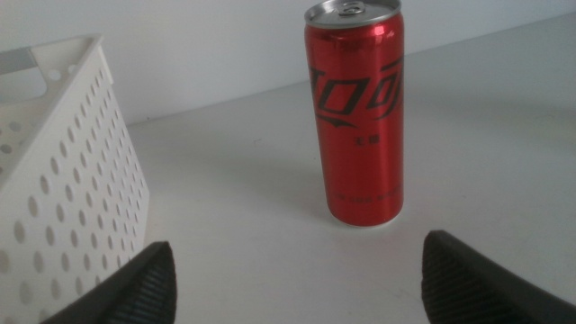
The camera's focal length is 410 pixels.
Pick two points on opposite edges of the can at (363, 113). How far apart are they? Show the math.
Real size: about 5.2 cm
Edges: (315, 113), (402, 113)
Apparent size = 402 - 315 = 87 px
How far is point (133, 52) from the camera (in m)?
0.46
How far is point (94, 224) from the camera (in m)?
0.21
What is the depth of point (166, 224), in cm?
32.8
